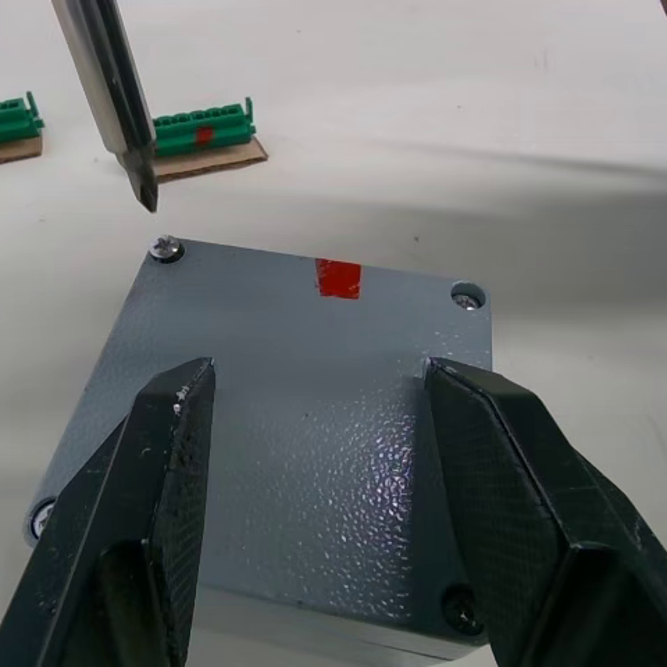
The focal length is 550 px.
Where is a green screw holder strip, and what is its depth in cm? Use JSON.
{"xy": [220, 125], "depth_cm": 22.4}
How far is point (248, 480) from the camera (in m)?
0.090
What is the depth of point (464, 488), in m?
0.080
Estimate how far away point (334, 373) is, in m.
0.111
